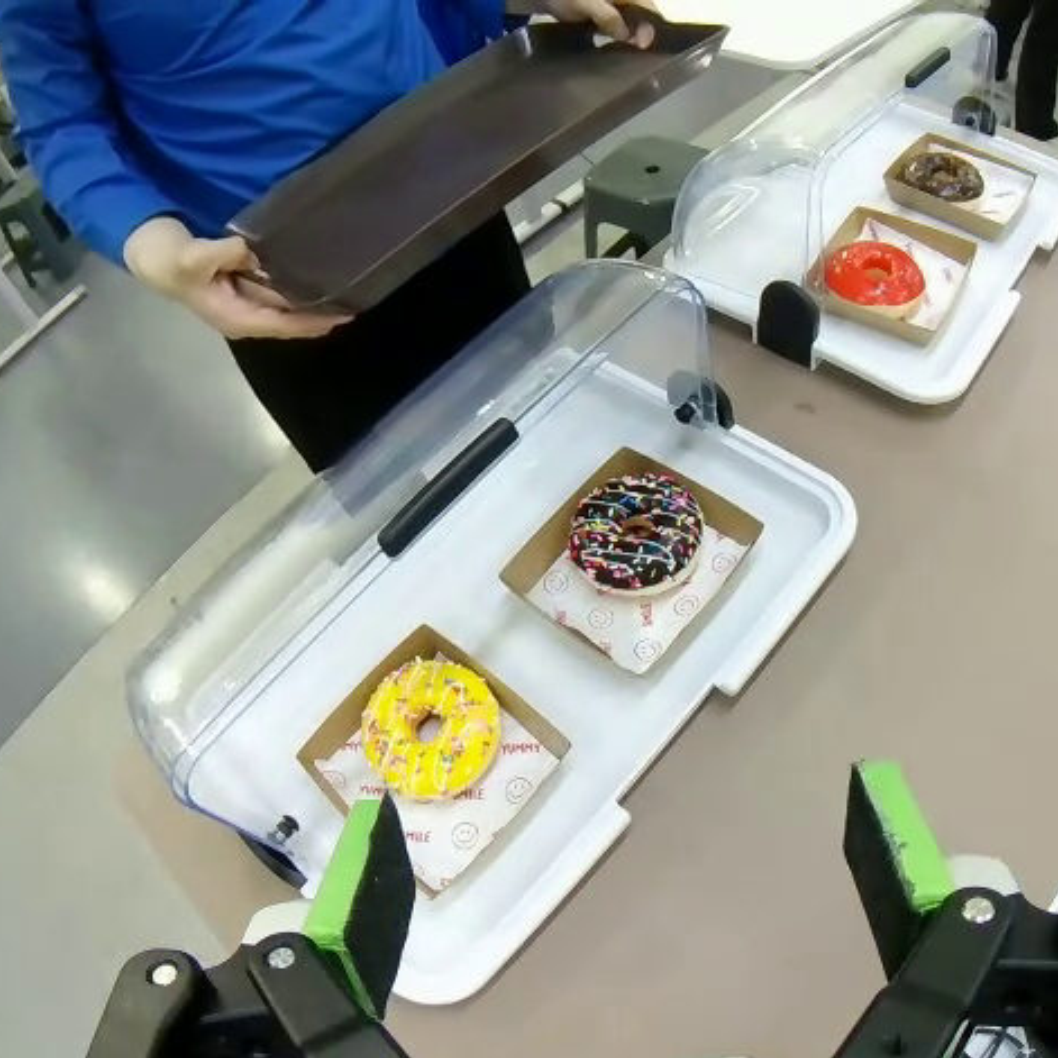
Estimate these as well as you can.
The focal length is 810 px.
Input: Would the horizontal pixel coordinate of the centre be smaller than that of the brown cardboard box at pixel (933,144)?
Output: Yes.
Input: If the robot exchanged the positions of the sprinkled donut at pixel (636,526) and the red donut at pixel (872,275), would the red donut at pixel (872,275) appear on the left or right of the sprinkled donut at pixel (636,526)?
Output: Left.
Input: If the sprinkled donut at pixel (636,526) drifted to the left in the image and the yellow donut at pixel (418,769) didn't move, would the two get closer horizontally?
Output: Yes.
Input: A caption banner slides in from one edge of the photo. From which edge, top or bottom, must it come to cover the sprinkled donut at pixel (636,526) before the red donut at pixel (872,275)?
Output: Bottom.
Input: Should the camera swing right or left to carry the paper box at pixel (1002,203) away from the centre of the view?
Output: Left.
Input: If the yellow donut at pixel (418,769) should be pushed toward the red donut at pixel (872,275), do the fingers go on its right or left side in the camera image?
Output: Left.
